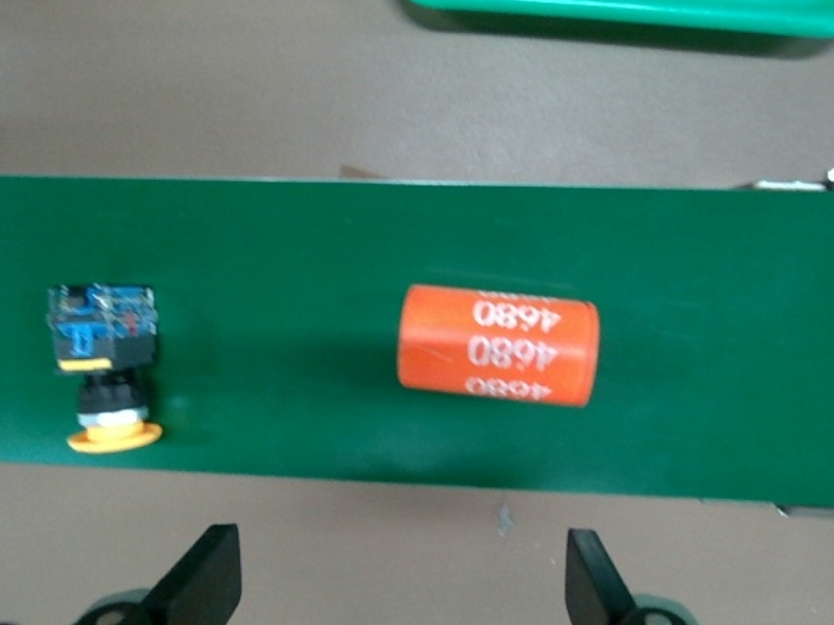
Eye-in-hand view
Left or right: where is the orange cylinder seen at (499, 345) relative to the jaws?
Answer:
right
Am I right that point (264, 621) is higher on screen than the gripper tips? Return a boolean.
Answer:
false
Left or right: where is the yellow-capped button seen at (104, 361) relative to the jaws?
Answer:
left
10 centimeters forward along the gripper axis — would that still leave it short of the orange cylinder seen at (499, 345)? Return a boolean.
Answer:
false
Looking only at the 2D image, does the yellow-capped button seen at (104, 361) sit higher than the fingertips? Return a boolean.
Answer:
true
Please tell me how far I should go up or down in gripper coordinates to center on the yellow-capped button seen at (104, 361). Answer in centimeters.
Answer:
up by 3.8 centimeters
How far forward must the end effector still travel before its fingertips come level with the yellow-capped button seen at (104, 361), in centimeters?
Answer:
10.4 centimeters
